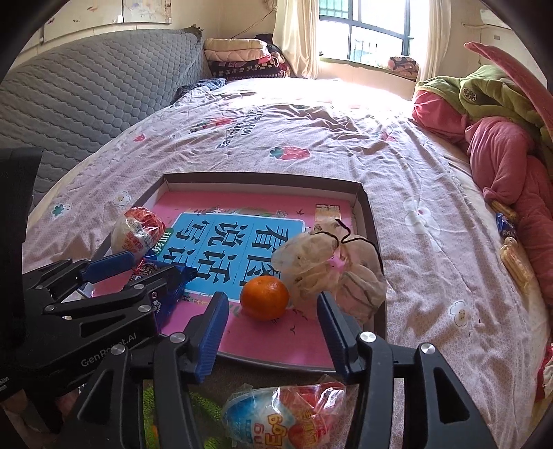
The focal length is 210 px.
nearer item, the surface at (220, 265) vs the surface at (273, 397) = The surface at (273, 397)
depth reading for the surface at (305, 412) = 8.6 cm
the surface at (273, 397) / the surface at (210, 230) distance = 19.7 cm
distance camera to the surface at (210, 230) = 24.7 cm
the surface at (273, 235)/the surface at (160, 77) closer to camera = The surface at (273, 235)
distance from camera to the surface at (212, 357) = 8.0 cm
